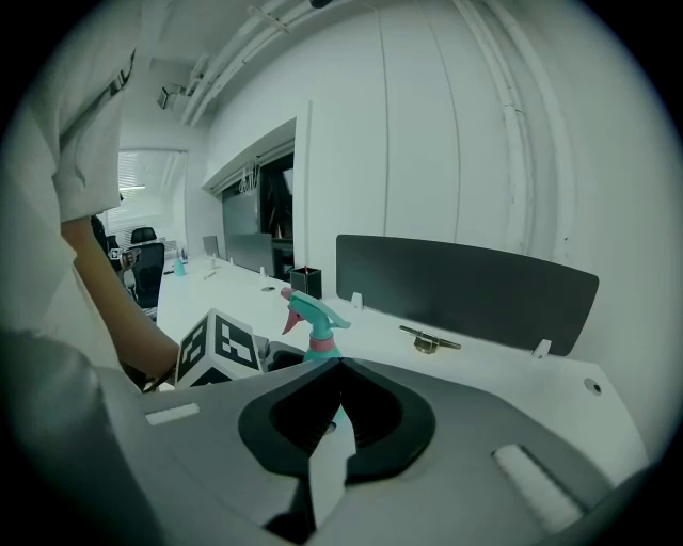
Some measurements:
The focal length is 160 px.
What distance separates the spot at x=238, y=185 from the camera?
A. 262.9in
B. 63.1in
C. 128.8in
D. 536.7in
B.
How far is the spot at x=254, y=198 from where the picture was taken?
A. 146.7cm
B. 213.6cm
A.
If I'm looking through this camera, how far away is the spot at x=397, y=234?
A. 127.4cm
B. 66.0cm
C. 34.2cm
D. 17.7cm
B.
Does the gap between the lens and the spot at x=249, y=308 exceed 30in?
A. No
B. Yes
A.
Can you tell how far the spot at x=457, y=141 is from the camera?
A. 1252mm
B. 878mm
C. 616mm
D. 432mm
D.
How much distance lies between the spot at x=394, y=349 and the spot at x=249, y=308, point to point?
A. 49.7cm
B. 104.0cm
A.
